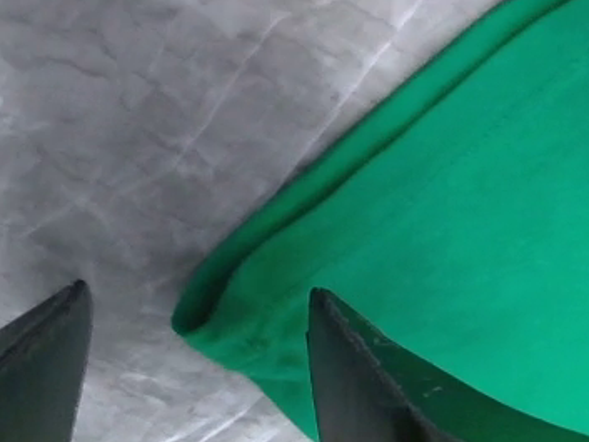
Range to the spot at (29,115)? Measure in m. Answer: 0.124 m
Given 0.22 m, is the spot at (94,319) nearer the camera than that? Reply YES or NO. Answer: YES
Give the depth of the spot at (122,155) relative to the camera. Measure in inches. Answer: 5.3 in
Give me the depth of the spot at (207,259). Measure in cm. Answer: 15.1 cm
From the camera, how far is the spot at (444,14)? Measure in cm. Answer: 13.8 cm
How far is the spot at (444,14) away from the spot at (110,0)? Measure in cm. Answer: 6.8 cm
